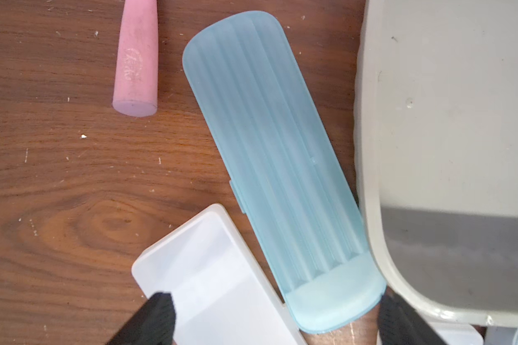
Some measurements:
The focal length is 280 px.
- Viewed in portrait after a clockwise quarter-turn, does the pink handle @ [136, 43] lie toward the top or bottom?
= top
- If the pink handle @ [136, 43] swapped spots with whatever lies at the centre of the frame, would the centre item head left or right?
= left
